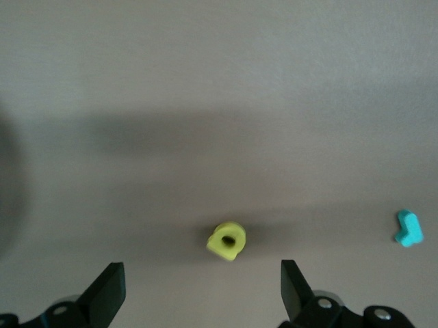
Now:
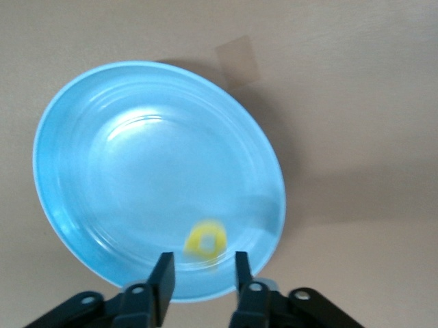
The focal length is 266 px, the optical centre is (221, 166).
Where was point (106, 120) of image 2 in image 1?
out of view
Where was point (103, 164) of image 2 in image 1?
out of view
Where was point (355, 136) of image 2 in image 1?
[60, 124]
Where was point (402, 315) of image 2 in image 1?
[135, 309]
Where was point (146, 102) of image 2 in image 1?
out of view
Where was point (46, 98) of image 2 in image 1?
out of view
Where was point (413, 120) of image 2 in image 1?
[108, 114]
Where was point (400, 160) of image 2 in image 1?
[104, 152]
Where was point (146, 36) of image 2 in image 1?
out of view
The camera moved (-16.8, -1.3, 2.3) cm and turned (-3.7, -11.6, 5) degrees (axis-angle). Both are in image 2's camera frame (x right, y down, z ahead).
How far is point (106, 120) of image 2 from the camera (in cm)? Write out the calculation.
Match in image 1: out of view, so can't triangulate
Estimated depth ≈ 20.3 cm
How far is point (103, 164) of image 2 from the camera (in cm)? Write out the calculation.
Match in image 1: out of view, so can't triangulate
Estimated depth ≈ 21.9 cm
